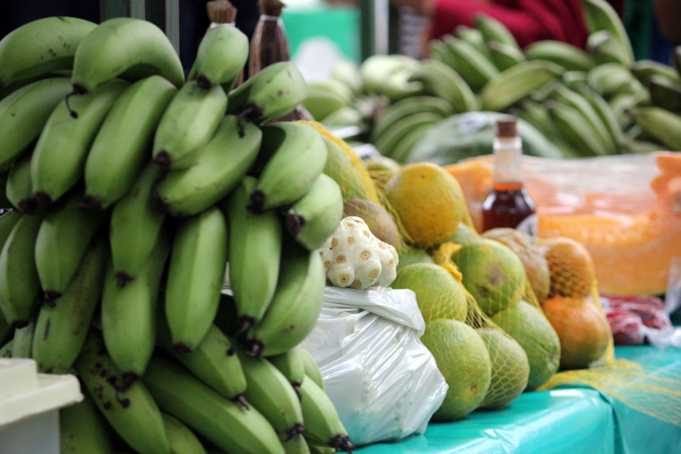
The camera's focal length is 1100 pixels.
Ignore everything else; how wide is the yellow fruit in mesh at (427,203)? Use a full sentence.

The yellow fruit in mesh at (427,203) measures 8.6 cm across.

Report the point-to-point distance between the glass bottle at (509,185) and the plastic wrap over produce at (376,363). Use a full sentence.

Measured point to point, the glass bottle at (509,185) and the plastic wrap over produce at (376,363) are 51.3 cm apart.

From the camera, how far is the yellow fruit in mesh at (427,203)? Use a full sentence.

The camera sees the yellow fruit in mesh at (427,203) at a depth of 112.1 cm.

